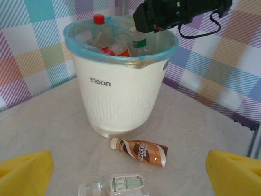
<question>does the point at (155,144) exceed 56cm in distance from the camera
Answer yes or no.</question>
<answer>no</answer>
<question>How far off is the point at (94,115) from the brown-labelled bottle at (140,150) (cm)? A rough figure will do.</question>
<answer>16</answer>
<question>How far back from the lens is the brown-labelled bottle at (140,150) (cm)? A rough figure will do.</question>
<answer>43</answer>
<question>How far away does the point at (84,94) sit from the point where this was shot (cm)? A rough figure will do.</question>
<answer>42</answer>
